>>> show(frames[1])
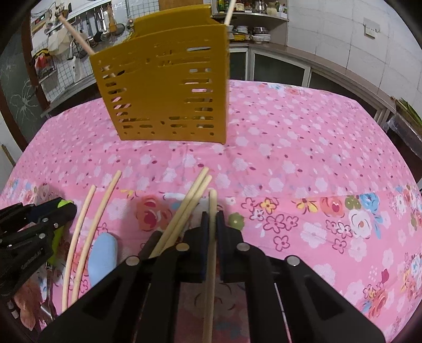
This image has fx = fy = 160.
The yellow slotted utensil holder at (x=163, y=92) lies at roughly 14.5 cm from the camera.
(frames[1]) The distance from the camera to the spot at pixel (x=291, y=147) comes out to 17.6 cm.
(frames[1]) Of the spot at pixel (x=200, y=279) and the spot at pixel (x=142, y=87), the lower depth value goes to the spot at pixel (x=200, y=279).
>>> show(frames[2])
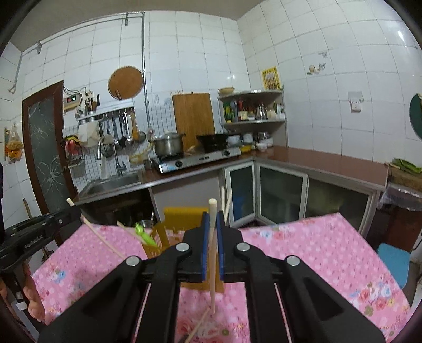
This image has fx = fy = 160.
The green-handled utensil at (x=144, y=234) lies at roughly 27.1 cm from the camera.
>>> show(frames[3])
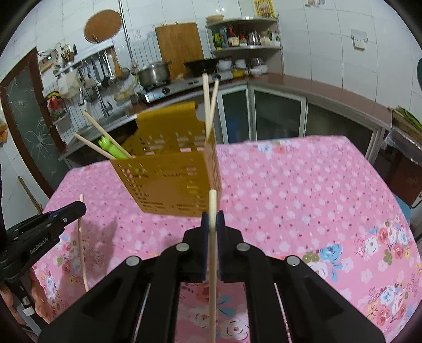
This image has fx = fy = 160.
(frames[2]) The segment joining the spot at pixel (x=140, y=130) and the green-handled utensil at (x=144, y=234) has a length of 141.0 cm.
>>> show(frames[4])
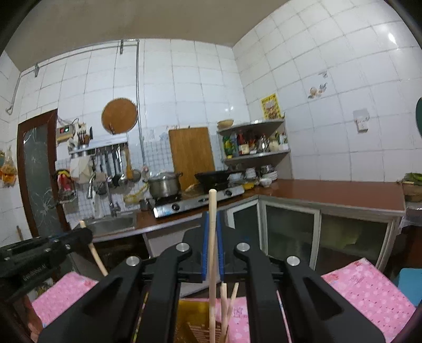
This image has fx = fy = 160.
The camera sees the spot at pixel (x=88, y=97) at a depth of 113.7 cm.
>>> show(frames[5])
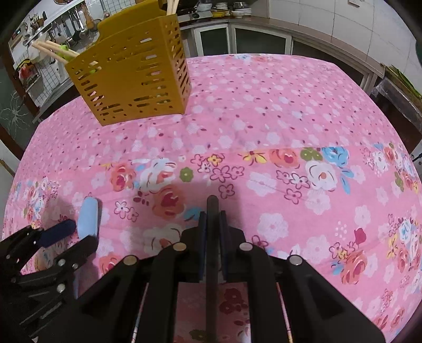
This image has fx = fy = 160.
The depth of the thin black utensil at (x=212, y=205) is 12.9 cm.
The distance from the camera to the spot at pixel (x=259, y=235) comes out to 11.7 cm.
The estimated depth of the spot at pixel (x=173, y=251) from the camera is 6.9 cm.
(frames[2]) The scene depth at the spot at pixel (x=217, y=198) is 141.0 cm.
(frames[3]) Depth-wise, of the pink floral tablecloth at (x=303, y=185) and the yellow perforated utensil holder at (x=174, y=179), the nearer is the yellow perforated utensil holder.
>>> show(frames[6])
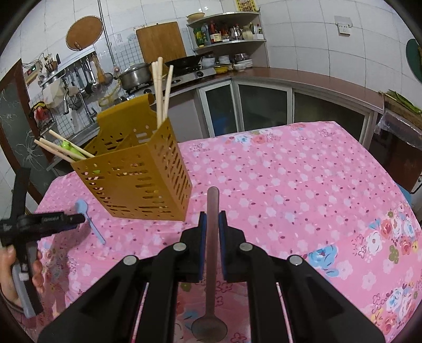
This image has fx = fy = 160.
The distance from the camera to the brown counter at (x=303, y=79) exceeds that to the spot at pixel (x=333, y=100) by 17.7 cm.
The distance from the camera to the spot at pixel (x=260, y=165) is 28.3 cm.
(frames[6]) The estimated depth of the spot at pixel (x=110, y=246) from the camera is 20.5 cm.
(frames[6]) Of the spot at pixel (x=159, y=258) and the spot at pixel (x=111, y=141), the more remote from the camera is the spot at pixel (x=111, y=141).
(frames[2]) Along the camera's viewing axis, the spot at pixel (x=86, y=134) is 108.5 cm out.
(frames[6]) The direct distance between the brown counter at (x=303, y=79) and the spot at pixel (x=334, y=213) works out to 94.9 cm.
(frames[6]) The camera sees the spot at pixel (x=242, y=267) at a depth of 6.4 cm.
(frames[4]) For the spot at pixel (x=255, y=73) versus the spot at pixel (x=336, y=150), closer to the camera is the spot at pixel (x=336, y=150).
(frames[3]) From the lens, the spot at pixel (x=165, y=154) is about 19.2 cm away.
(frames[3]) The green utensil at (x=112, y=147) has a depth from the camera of 21.0 cm.
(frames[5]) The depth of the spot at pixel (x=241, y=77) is 23.7 cm.
